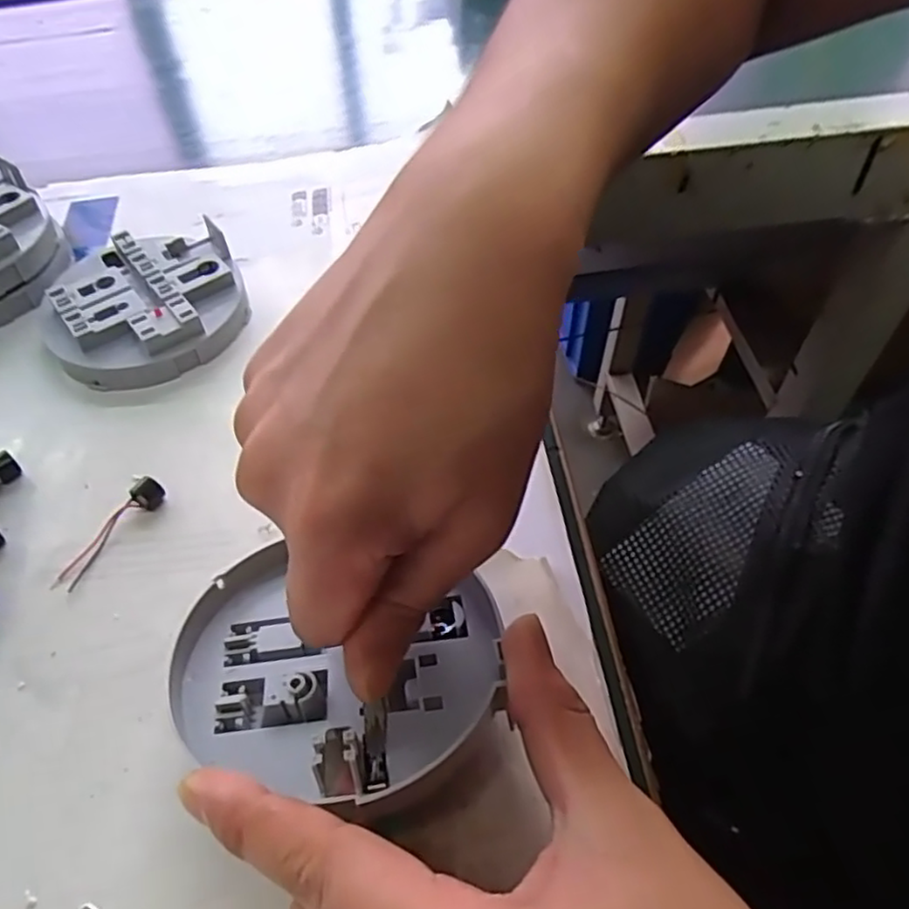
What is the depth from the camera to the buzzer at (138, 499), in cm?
27.7
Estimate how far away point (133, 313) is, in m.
0.338
